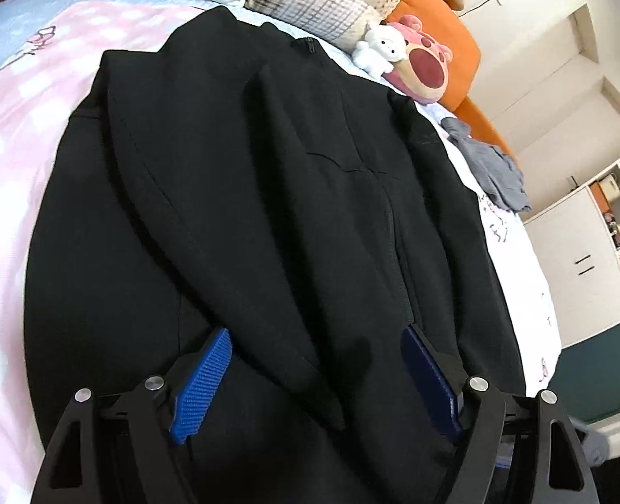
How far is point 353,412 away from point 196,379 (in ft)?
0.279

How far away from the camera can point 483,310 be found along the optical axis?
22.4 centimetres

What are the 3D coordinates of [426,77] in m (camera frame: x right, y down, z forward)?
(0.359, -0.546, 0.662)

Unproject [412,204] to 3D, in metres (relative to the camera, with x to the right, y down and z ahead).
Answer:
(0.104, -0.049, 0.261)

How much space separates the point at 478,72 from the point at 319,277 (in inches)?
72.32

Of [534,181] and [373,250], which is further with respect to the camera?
[534,181]

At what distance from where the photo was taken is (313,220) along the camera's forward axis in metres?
0.156

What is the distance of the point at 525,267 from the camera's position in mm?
528

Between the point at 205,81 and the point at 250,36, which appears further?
the point at 250,36

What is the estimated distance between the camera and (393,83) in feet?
2.258

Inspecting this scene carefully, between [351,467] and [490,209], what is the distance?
23.43 inches

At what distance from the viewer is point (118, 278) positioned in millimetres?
100

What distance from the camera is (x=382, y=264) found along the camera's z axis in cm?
19.0

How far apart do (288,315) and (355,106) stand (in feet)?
0.888

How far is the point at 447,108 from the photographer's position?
978mm

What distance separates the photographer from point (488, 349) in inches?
8.35

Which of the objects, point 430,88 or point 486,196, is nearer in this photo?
point 486,196
